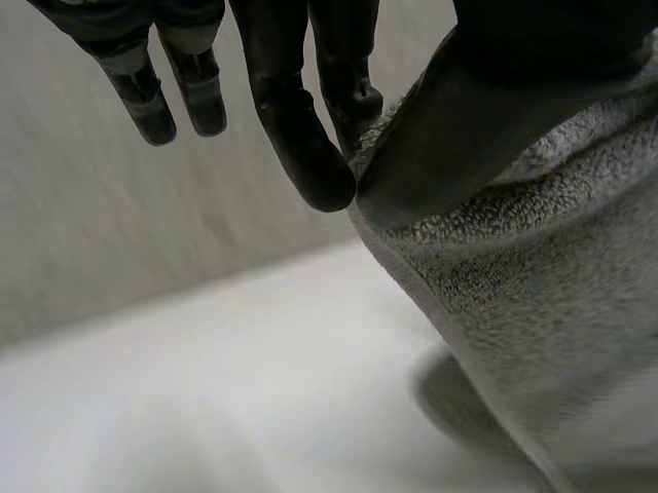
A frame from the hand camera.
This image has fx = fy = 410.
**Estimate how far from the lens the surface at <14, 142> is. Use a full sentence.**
The camera is separated from the surface at <14, 142> by 0.504 metres.

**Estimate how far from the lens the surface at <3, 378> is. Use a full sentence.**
The camera is separated from the surface at <3, 378> by 0.471 metres.

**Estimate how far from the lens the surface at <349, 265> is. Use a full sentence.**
The camera is separated from the surface at <349, 265> by 0.684 metres.

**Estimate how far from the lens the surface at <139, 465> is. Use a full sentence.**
The camera is separated from the surface at <139, 465> by 0.311 metres.

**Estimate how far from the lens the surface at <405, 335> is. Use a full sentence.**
The camera is separated from the surface at <405, 335> by 0.444 metres.

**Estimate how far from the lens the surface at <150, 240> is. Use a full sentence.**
The camera is separated from the surface at <150, 240> by 0.615 metres.

